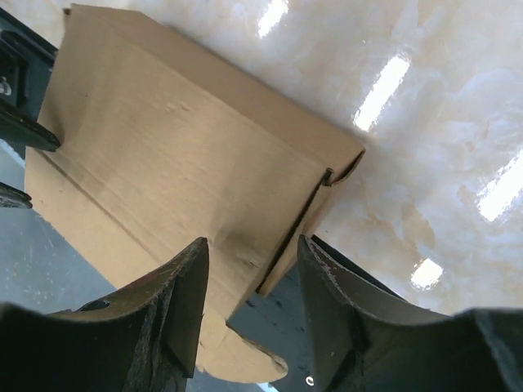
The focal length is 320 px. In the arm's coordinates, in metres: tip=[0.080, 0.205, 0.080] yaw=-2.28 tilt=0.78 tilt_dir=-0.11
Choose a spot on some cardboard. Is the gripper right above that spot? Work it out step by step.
Cardboard: pixel (182, 150)
Going straight down, the gripper lands at: (253, 242)
Gap right in the picture ≈ -0.041 m
Gap up in the picture ≈ 0.040 m
Picture right, in the arm's axes = (cos(yaw), sin(yaw)) = (cos(-2.28), sin(-2.28)) = (-0.651, -0.759)
Picture up, in the arm's axes = (-sin(yaw), cos(yaw)) = (0.759, -0.651)
Move = gap right × picture right + gap up × picture up = -0.041 × (-0.651, -0.759) + 0.040 × (0.759, -0.651) = (0.057, 0.005) m
Goal = tip + move = (0.080, 0.205) + (0.057, 0.005) = (0.137, 0.210) m
Length of the move = √(0.057² + 0.005²) = 0.057 m
Lined up (within 0.02 m)? 0.057 ≥ 0.02, so no
